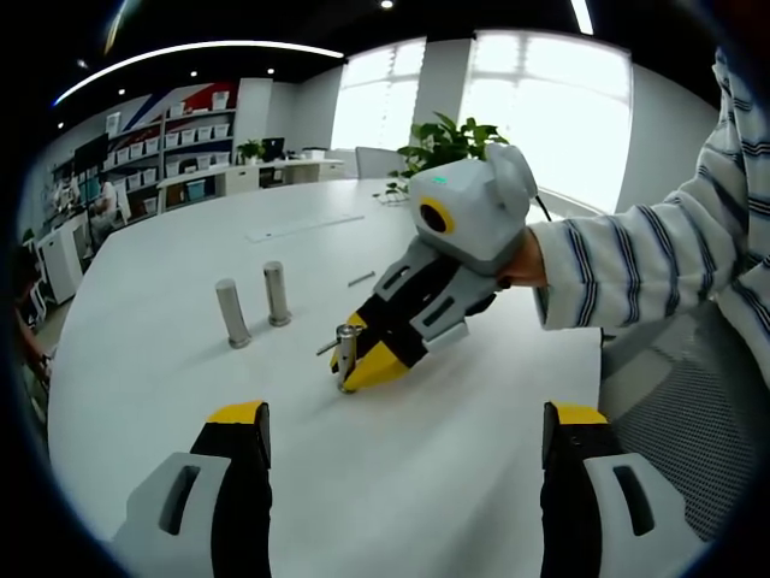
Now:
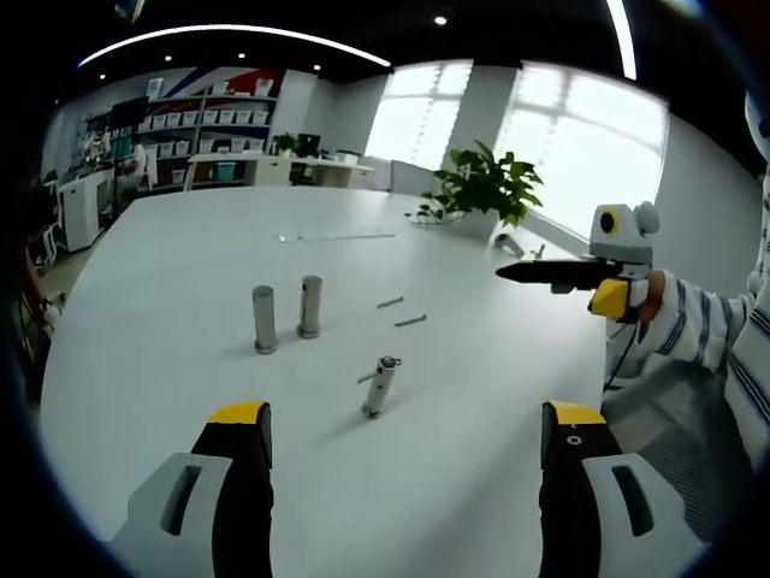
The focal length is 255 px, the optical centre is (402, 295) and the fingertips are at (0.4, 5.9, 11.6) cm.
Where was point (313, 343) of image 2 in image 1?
[285, 330]
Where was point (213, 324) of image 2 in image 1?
[189, 330]
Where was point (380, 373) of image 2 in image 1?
[340, 342]
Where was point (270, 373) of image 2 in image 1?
[245, 366]
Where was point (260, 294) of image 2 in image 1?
[223, 289]
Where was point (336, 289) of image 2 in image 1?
[306, 276]
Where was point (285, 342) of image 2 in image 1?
[259, 333]
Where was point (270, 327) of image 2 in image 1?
[238, 320]
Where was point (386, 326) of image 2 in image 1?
[359, 302]
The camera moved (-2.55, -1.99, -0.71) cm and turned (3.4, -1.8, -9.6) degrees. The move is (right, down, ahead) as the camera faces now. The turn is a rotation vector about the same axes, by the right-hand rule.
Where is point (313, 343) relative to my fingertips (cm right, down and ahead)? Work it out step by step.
In image 1: (285, 330)
Lens distortion: too large to triangulate
Depth by eye ≈ 25.2 cm
Right of the camera ≈ -9.3 cm
Down from the camera ≈ 5.0 cm
Offset = (right, down, depth) − fingertips = (-9.3, 5.0, 25.2) − (0.4, 5.9, 11.6) = (-9.7, -0.9, 13.6) cm
Between the fingers? no
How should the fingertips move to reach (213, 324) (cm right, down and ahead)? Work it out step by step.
In image 1: (189, 330)
Lens distortion: too large to triangulate
Depth by eye ≈ 22.1 cm
Right of the camera ≈ -20.5 cm
Down from the camera ≈ 3.1 cm
Offset = (right, down, depth) − fingertips = (-20.5, 3.1, 22.1) − (0.4, 5.9, 11.6) = (-20.9, -2.8, 10.5) cm
Between the fingers? no
